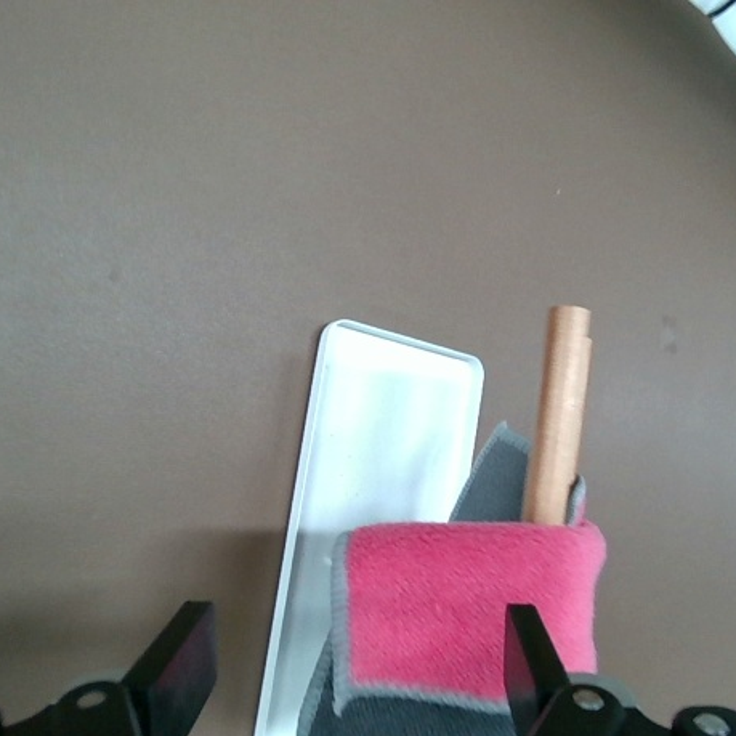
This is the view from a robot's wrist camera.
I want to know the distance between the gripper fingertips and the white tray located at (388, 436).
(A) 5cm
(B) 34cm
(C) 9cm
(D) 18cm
(D)
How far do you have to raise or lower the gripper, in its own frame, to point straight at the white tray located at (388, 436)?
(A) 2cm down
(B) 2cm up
(B)
